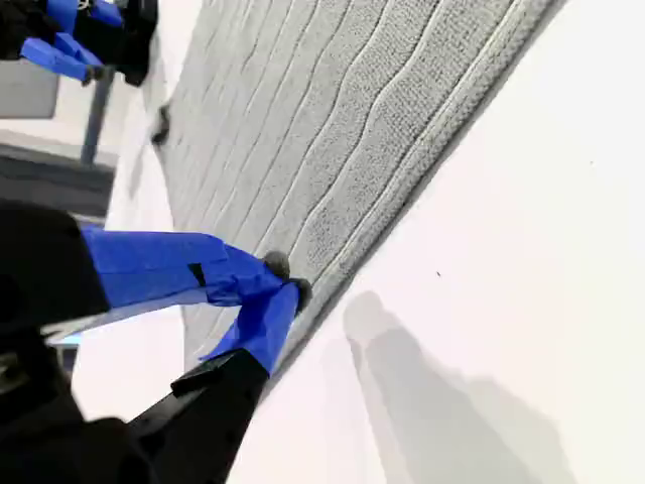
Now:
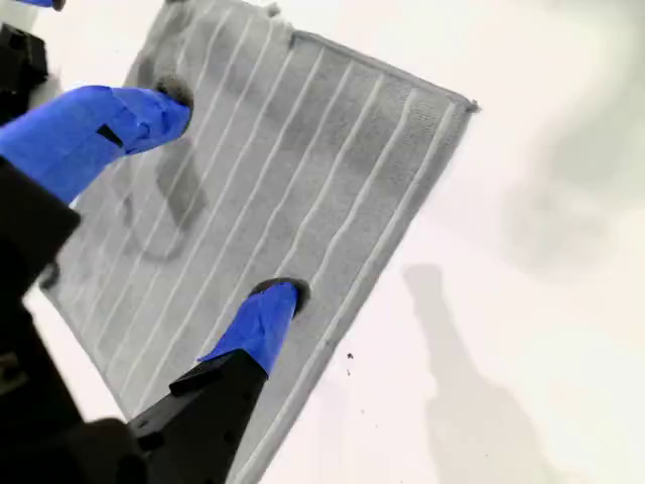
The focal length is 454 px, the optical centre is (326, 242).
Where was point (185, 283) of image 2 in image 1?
[224, 128]
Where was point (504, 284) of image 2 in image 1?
out of view
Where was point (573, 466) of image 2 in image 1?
out of view
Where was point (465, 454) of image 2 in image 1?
[551, 157]
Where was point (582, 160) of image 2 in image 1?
out of view
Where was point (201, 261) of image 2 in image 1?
[235, 96]
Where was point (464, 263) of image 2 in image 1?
out of view
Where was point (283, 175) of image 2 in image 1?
out of view
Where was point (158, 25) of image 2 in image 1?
out of view
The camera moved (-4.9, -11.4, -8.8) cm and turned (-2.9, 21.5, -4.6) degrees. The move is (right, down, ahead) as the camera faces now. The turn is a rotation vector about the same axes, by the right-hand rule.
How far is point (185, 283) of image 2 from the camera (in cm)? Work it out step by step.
Match in image 1: (224, 128)
Lens distortion: small
With the camera's turn undone = (224, 128) rotated by (2.9, -21.5, 4.6) degrees = (28, 63)
Shift in y = 63 - 283 = -220 px
Pixels from centre = 63 - 242 = -179 px
Depth = (focal length * move down - pixels from centre * move ahead) / shift = (454 * (-11.4) - (-179) * (-8.8)) / (-220) = (-5175.6 - 1575.2) / (-220) = -6750.8 / (-220) = 30.7 cm
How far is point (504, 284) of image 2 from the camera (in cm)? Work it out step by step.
Match in image 1: out of view, so can't triangulate
Depth by eye: about 19.9 cm
